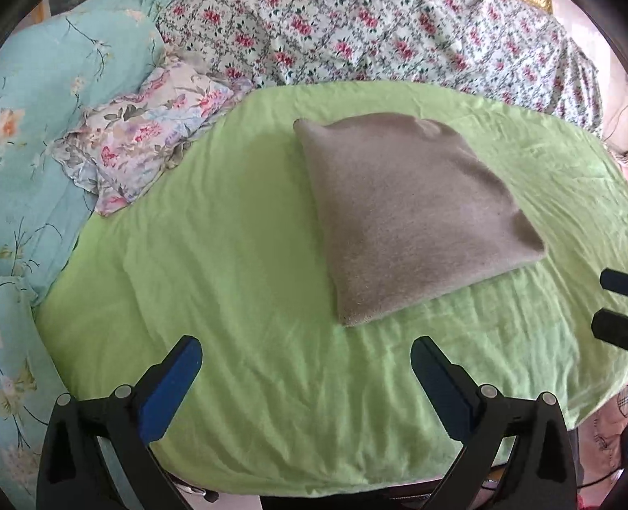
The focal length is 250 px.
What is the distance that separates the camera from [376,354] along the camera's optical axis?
18.9cm

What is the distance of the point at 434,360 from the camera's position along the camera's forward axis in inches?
3.42

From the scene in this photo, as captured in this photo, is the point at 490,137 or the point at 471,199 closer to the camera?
the point at 471,199

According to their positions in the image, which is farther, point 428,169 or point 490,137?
point 490,137

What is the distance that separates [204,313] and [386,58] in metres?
0.641

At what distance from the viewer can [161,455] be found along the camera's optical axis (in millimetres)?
141

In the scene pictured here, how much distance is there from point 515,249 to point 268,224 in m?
0.278

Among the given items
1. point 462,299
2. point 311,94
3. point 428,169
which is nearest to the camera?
point 462,299

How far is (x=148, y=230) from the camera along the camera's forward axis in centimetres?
31.2

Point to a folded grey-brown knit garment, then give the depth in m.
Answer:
(409, 212), 0.213 m

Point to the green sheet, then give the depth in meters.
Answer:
[238, 277], 0.251 meters

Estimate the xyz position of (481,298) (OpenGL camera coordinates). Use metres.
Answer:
(0.165, -0.041, -0.206)

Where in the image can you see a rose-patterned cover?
(373,37)

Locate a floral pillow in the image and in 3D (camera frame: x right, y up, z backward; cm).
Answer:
(149, 134), at (-30.9, 23.2, -36.1)

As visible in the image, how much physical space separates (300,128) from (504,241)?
316mm

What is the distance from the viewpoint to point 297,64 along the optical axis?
47.7 centimetres

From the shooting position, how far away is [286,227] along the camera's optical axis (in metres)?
0.285

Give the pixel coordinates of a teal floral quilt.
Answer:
(35, 134)

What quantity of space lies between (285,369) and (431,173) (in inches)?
9.47

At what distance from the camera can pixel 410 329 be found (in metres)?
0.200

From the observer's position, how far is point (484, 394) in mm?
60

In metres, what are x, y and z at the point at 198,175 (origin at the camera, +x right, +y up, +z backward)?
(-0.194, 0.136, -0.377)
